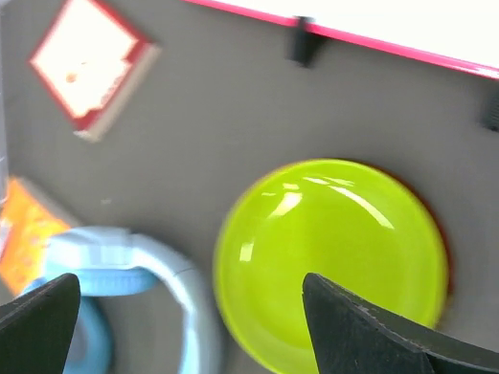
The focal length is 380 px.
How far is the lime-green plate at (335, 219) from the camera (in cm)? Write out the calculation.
Real span ≈ 15.5 cm
Edge pixels: (223, 316), (426, 211)
Apparent span = √((426 - 223)² + (316 - 211)²) = 229 px
Depth = focal length · real span / apparent span = 380 · 15.5 / 229 = 25.7 cm
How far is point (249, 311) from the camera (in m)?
0.29
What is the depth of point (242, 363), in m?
0.31
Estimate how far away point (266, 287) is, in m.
0.29
